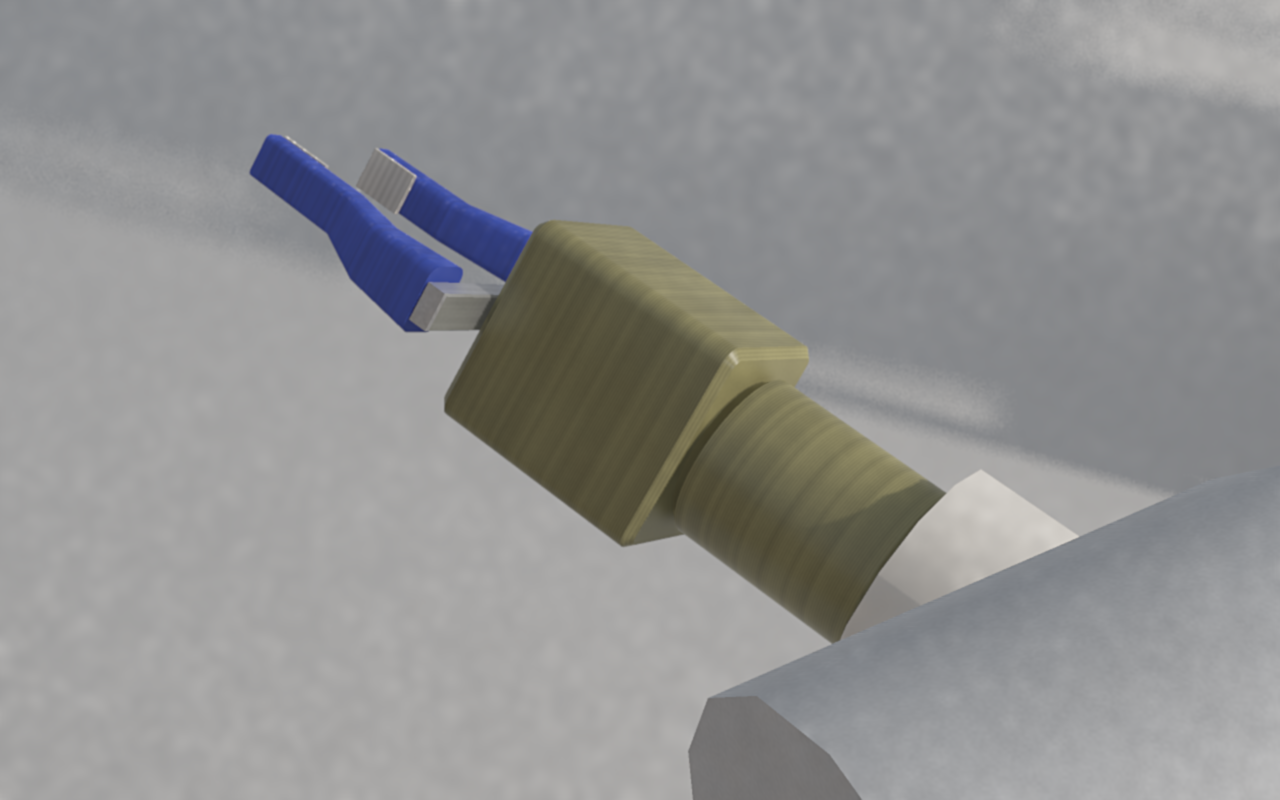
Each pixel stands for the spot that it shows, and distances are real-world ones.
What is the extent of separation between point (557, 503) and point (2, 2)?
1.564 feet

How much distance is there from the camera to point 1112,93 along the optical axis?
3.621ft

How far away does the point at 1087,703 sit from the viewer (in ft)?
0.85

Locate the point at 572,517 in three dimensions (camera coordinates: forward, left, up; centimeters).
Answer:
(88.7, 2.9, -5.0)

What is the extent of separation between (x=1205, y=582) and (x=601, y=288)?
0.23 m

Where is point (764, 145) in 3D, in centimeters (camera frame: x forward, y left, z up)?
(106.7, -6.3, 12.9)

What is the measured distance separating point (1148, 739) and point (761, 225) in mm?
778

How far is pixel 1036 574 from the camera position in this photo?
284 mm

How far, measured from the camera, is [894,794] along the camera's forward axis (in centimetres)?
24.9

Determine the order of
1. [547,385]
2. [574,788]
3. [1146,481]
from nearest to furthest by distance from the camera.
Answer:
[547,385], [574,788], [1146,481]

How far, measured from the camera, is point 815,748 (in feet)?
0.84

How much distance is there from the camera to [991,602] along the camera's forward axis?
0.915 feet

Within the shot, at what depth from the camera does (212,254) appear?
3.283 ft

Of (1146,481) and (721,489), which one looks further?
(1146,481)

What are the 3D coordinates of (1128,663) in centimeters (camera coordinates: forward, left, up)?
(26.4, -6.1, -3.3)

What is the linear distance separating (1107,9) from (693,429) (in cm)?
75.8

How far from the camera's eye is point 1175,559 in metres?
0.28

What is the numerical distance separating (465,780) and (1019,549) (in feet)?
1.28

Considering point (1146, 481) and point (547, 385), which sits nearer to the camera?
point (547, 385)

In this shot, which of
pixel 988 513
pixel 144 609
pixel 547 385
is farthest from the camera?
pixel 144 609

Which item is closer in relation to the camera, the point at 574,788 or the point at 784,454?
the point at 784,454

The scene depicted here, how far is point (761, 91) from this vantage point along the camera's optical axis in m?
1.10

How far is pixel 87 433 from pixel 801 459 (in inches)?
20.65
